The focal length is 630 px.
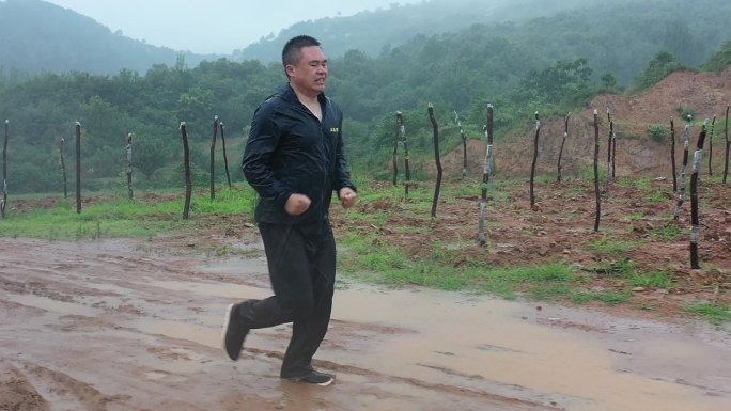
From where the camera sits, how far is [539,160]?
25.2 metres

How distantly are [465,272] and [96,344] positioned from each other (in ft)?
12.3

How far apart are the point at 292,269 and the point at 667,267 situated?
482 centimetres

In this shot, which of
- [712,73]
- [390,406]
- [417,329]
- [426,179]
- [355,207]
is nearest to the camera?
[390,406]

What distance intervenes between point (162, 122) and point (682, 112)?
2920 centimetres

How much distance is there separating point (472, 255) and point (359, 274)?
1383 millimetres

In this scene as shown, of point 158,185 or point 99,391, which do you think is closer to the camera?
point 99,391

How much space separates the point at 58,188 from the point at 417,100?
25.5m

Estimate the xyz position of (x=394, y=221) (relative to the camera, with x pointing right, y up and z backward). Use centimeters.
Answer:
(50, -28, -1088)

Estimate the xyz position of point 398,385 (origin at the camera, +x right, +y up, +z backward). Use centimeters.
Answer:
(17, -95, -334)

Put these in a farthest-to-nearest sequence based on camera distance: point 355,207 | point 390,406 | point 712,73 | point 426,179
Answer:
point 712,73 > point 426,179 > point 355,207 > point 390,406

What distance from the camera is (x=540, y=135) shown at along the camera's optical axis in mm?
25703

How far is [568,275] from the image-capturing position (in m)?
6.18

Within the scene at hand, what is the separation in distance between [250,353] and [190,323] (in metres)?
0.90

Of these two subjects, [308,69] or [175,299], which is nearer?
[308,69]

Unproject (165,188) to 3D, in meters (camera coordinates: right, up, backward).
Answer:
(-8.38, 0.72, -26.53)

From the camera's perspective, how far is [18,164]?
31.3m

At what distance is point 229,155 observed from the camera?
130 feet

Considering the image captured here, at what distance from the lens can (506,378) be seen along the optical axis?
3510mm

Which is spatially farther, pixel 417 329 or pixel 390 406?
pixel 417 329

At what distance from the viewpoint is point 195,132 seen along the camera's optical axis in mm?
40906

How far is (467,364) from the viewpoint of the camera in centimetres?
374

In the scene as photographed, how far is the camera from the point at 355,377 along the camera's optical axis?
3459 millimetres
